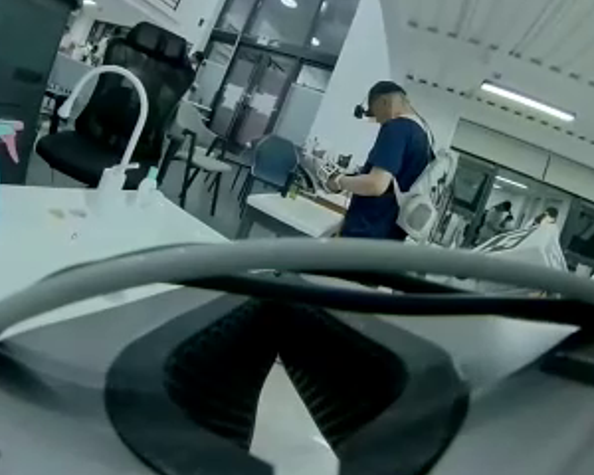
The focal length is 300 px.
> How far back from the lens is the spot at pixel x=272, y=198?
1.672m
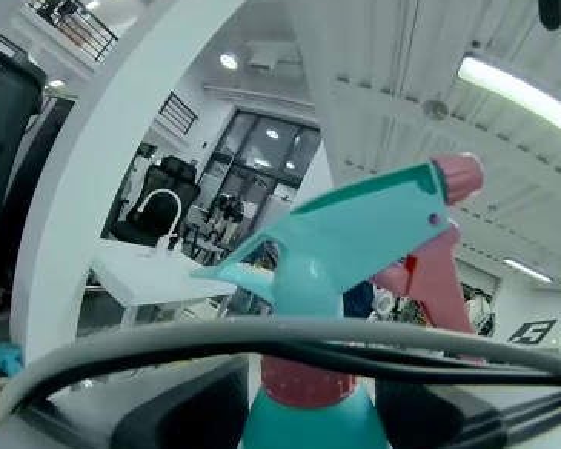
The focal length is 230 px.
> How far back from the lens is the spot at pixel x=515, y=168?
1.599m
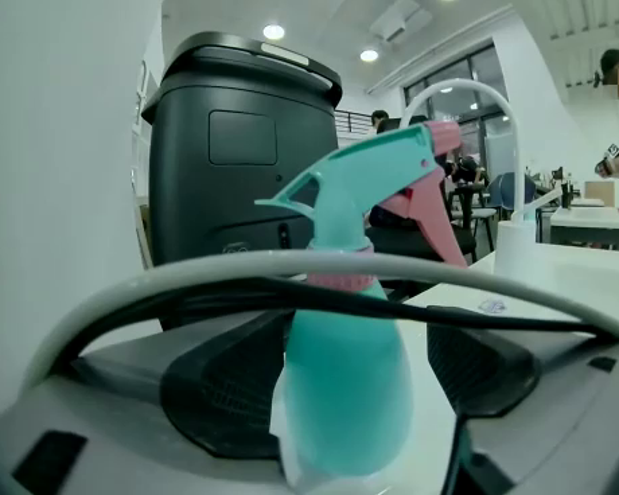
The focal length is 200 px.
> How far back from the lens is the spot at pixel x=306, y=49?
3.976m
